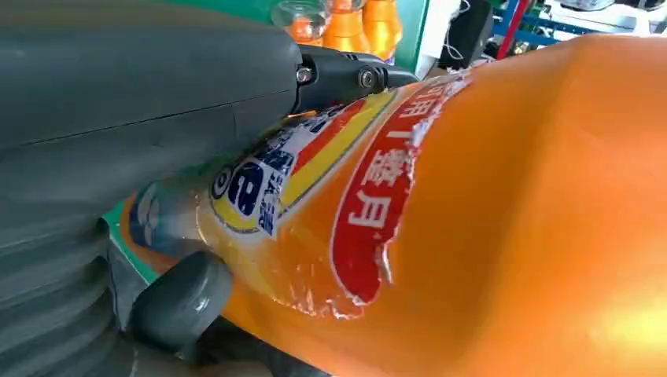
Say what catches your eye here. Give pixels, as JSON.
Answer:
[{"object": "torn glossy label", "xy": [315, 189]}]

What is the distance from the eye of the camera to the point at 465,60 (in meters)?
1.003

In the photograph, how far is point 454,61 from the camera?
0.996 metres
